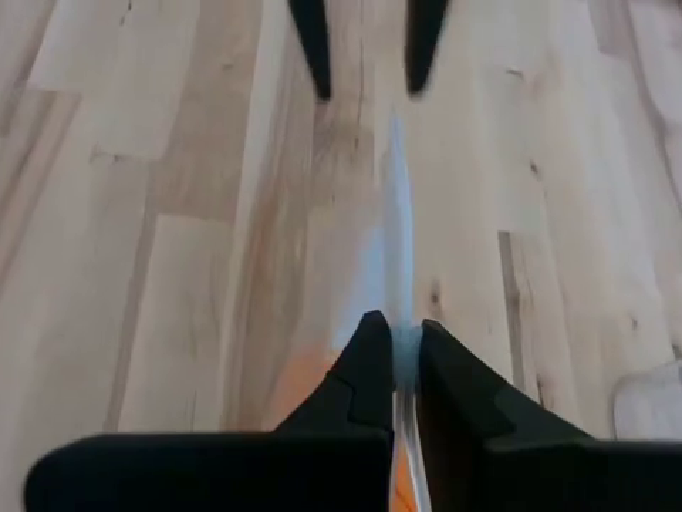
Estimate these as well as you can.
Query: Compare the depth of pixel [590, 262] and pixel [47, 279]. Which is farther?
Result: pixel [590, 262]
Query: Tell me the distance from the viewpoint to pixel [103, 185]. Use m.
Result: 0.269 meters
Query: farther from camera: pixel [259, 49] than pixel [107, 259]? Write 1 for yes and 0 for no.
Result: 1
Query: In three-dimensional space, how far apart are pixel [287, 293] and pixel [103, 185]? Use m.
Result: 0.122 meters
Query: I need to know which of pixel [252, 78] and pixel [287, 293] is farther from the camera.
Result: pixel [252, 78]
